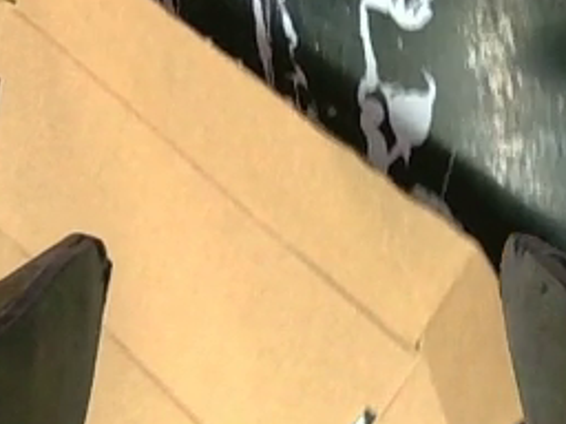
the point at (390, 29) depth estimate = 21.6 cm
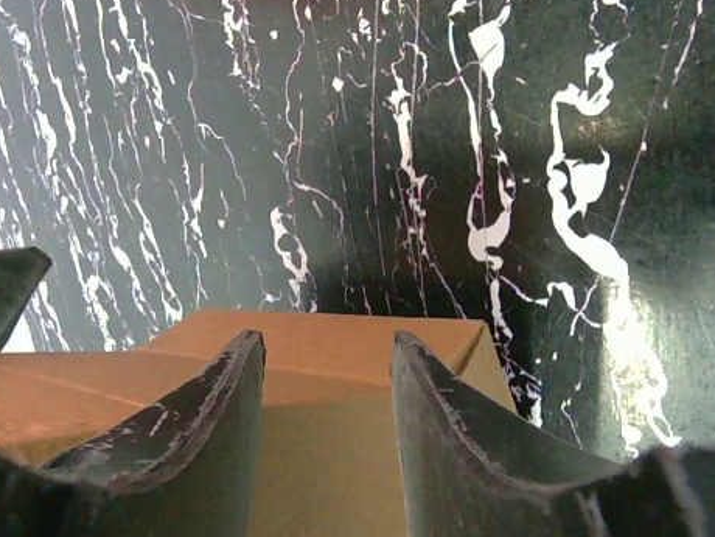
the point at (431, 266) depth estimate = 27.7 cm
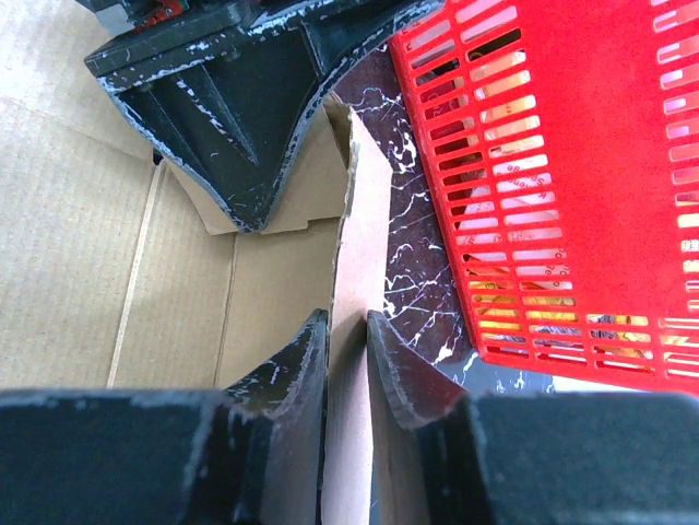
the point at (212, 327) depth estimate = 20.6 cm
